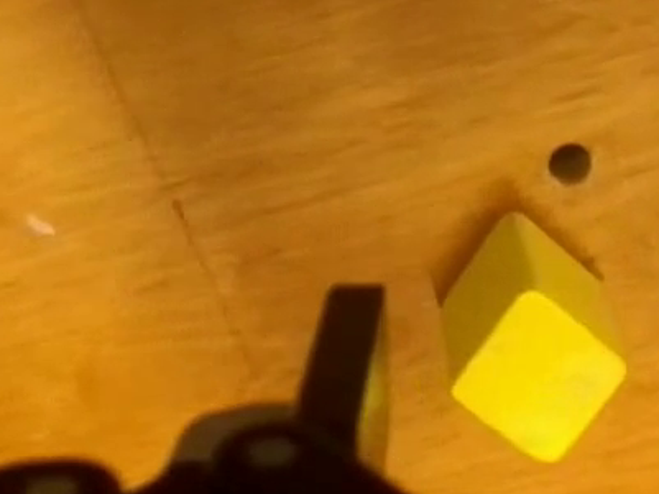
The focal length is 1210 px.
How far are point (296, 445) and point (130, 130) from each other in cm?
13.9

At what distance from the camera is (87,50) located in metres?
0.24

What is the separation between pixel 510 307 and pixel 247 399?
83mm

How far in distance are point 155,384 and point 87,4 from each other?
0.08 meters

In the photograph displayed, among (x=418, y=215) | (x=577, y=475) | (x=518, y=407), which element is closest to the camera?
(x=518, y=407)

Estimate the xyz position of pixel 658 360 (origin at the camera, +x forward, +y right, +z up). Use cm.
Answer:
(26.1, 7.3, -2.5)

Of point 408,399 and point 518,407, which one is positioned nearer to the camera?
point 518,407

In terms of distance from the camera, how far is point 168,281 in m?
0.26

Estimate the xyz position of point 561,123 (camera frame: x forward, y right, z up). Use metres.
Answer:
(0.238, 0.047, 0.025)

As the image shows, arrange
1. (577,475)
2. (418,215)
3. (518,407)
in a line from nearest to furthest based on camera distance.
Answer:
(518,407) < (418,215) < (577,475)

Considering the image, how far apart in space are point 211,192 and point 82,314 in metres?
0.04

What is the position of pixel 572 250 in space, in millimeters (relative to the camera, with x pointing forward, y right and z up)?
(250, 51, -1)

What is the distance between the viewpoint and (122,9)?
0.766 ft

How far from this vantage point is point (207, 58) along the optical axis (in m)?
0.24

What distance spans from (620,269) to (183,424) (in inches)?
4.01

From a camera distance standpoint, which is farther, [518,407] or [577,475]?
[577,475]

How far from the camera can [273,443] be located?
11.6 cm

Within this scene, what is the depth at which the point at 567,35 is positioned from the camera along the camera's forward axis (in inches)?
9.04

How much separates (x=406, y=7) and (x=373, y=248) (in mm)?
52

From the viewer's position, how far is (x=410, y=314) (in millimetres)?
259

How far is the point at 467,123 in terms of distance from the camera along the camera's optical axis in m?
0.24

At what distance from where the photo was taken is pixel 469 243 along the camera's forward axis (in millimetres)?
251

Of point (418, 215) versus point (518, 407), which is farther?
point (418, 215)
